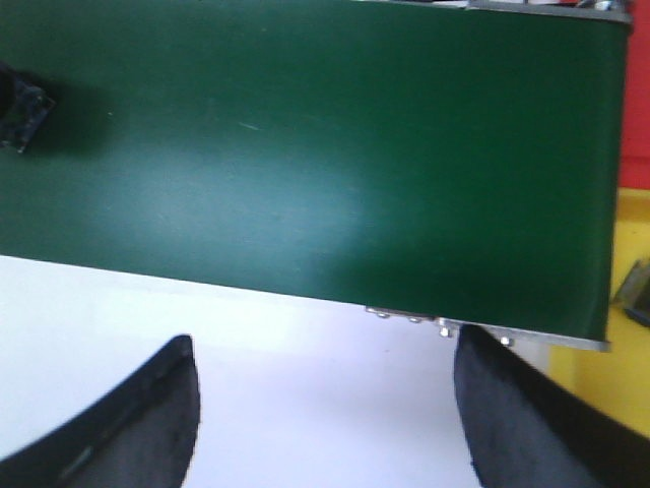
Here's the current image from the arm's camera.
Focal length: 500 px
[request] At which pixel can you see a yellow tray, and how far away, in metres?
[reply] column 609, row 376, 0.295 meters
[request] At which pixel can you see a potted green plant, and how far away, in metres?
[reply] I can't spot any potted green plant.
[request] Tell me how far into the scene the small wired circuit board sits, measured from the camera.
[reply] I don't see any small wired circuit board in this image.
